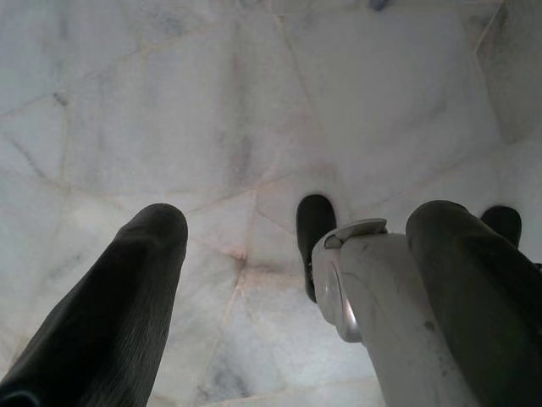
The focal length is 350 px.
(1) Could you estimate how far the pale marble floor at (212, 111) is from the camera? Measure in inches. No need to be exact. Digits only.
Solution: 23
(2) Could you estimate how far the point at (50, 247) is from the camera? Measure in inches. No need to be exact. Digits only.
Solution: 25
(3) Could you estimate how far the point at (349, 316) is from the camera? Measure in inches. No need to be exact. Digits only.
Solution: 10
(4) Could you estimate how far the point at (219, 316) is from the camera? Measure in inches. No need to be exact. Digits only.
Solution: 25
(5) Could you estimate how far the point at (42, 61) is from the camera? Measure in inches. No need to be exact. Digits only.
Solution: 24
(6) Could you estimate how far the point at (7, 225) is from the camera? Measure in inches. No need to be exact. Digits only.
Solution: 25
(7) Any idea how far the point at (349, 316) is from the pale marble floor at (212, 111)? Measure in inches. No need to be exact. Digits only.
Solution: 18
